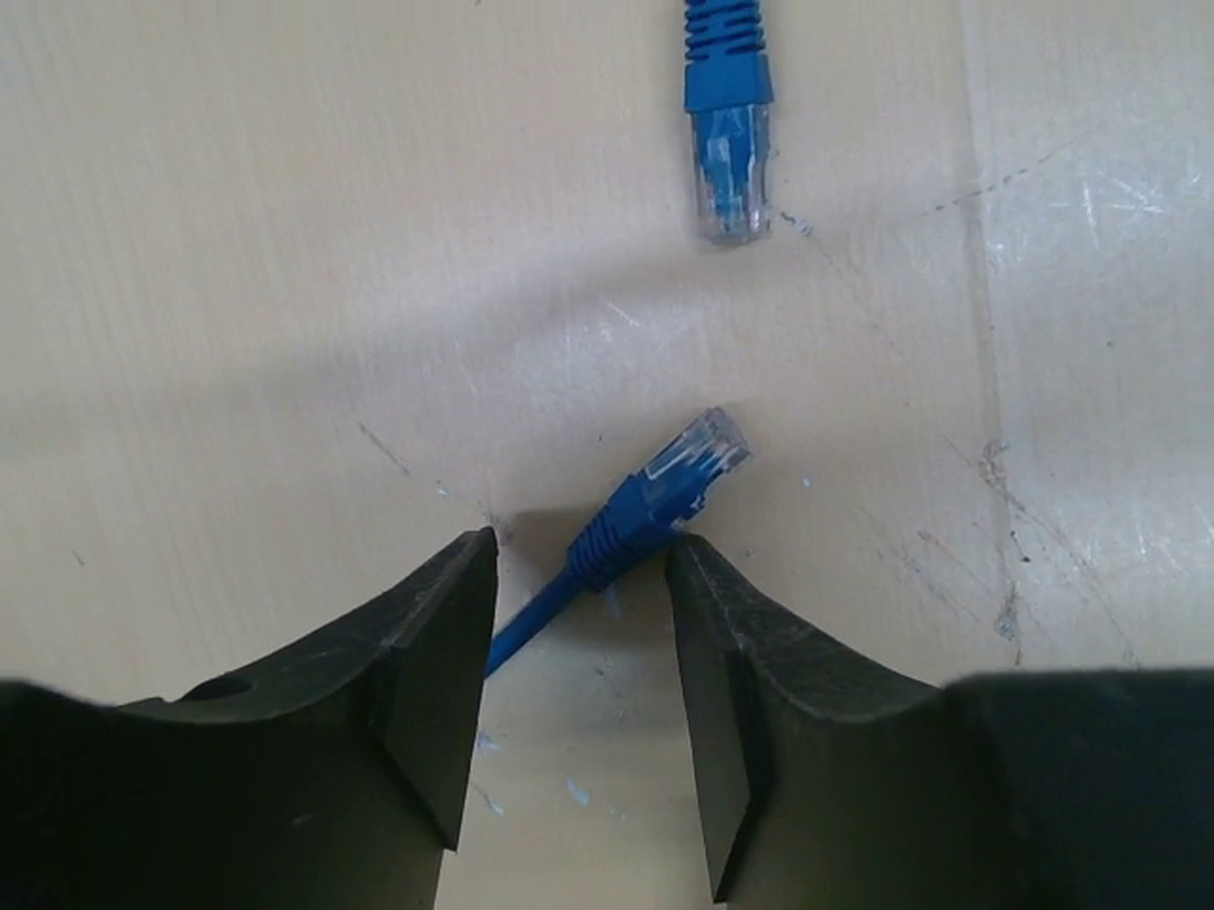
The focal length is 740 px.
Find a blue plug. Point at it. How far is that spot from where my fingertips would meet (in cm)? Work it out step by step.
Where the fingertips would meet: at (583, 546), depth: about 14.9 cm
Blue plug: at (727, 80), depth: about 12.0 cm
Forward = object depth - fingertip depth = 12.0 - 14.9 = -2.9 cm
Right of the fingertips: about 2.5 cm
Down from the fingertips: about -7.9 cm
Straight-line distance = sqrt(forward^2 + right^2 + down^2) = sqrt((-2.9)^2 + 2.5^2 + (-7.9)^2) = 8.8 cm
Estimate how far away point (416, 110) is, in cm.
14.3
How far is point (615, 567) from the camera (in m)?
0.15
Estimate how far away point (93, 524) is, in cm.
17.8
